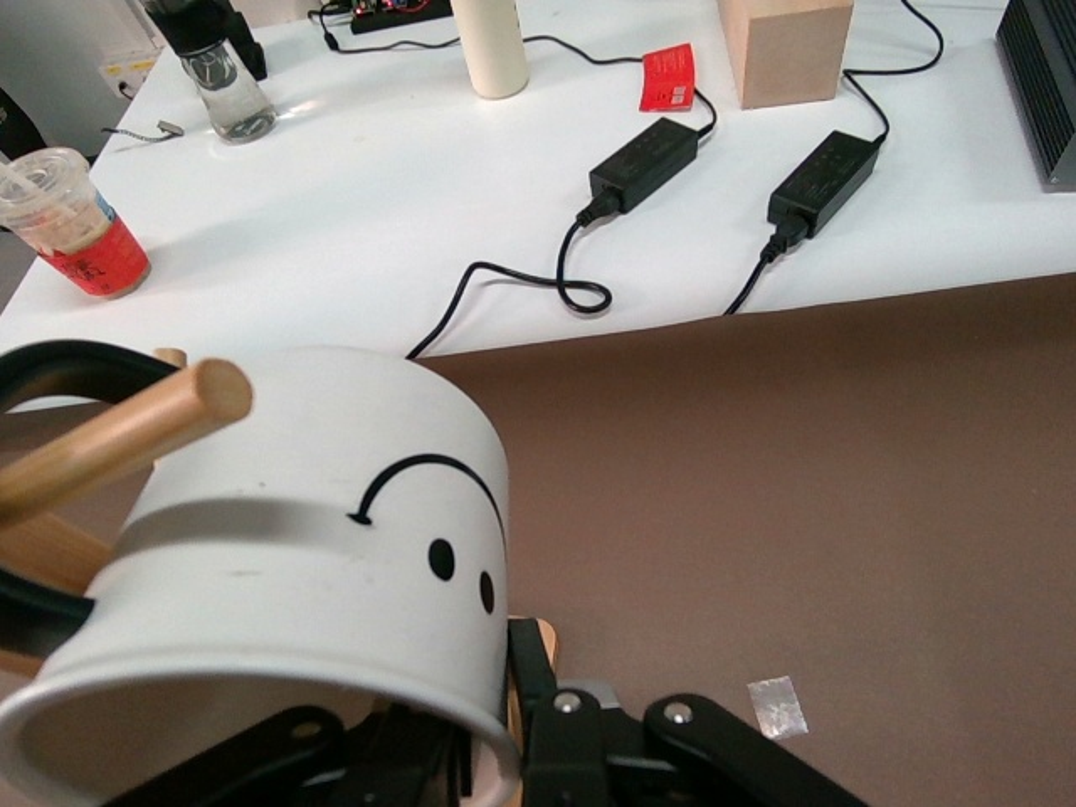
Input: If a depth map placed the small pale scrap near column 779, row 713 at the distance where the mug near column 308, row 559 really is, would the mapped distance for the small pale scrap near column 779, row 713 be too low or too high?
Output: too low
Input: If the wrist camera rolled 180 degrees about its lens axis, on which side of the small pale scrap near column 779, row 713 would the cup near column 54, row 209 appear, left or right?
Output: right
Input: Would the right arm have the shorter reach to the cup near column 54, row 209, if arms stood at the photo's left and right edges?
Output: no
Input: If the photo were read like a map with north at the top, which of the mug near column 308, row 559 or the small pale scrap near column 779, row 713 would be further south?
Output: the small pale scrap
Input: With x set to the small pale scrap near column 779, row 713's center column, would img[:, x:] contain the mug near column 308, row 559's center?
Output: no
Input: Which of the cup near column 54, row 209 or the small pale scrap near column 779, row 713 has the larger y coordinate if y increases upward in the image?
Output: the cup
